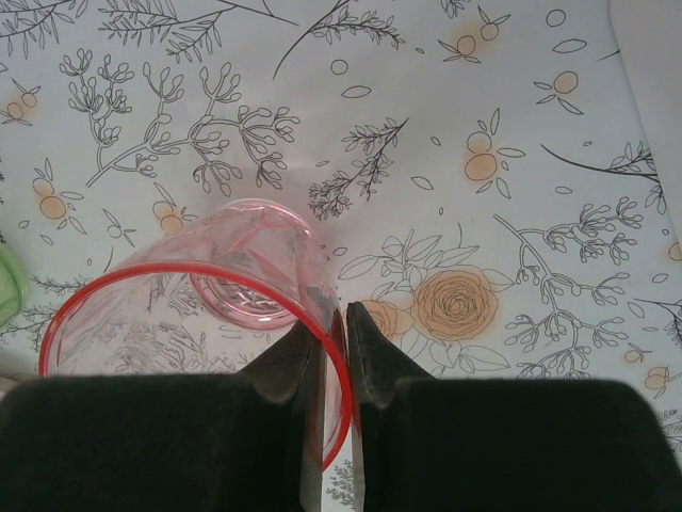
**how far is the point at <488, 289> from the point at <526, 61> in real life**
9.6 centimeters.

**What's the depth of the point at <526, 61> in this frame?**
15.5 centimeters.

**Report the depth value at the point at <583, 127>.**
16.2 centimeters.

